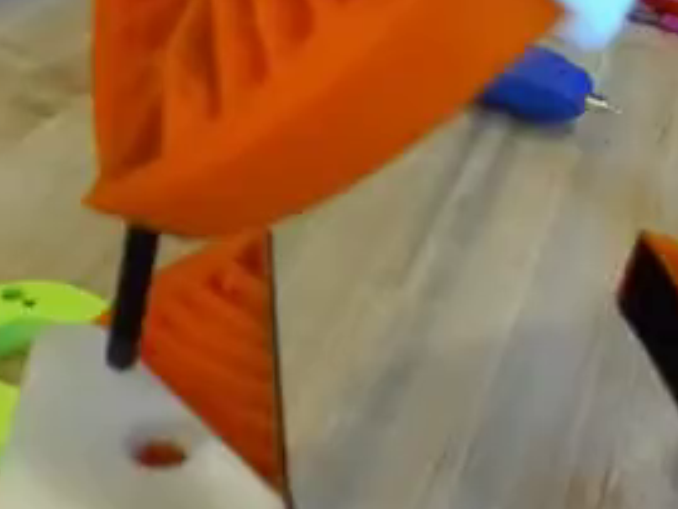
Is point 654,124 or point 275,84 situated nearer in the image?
point 275,84

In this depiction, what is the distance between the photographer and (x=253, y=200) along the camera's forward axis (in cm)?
10.7

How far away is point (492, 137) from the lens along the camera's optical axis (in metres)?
0.599

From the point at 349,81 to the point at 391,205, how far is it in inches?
16.67

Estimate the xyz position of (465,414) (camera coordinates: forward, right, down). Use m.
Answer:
(0.401, 0.052, 0.067)

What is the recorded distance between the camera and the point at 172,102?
107 mm

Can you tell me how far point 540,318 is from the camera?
0.461 metres

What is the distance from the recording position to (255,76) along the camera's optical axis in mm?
101

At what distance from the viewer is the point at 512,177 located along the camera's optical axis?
22.17 inches

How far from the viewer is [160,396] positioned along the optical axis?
0.389ft

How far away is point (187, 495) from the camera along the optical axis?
0.343 ft

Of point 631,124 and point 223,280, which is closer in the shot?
point 223,280

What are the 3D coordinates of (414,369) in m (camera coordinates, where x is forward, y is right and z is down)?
(0.416, 0.033, 0.051)

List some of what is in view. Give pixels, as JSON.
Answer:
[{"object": "screw", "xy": [122, 291]}]

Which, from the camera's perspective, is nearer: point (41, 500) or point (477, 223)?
point (41, 500)

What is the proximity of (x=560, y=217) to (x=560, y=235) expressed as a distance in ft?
0.059

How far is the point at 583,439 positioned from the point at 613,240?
0.519 feet

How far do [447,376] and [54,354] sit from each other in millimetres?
306
